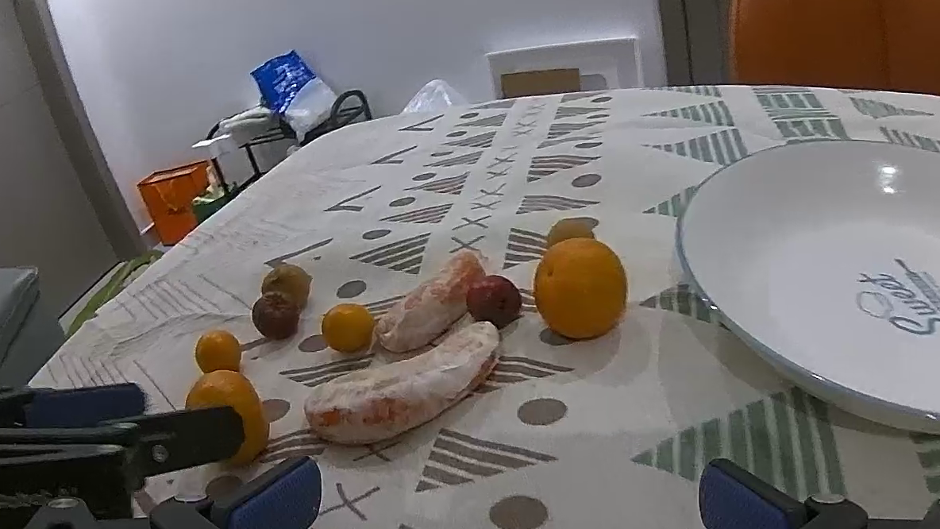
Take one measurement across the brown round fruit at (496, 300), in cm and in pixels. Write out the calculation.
Physical span ≈ 2.5 cm
Edges: (469, 290), (520, 309)
Span in the image = √((520 − 469)² + (309 − 290)²) = 54 px
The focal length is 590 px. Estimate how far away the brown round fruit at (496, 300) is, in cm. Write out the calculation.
Distance = focal length × physical span / span in the image = 590 × 2.5 / 54 = 27.3 cm
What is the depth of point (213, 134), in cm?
197.1
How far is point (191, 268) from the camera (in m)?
0.400
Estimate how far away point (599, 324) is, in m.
0.244
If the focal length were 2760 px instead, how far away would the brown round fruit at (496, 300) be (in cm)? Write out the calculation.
Distance = focal length × physical span / span in the image = 2760 × 2.5 / 54 = 127.8 cm
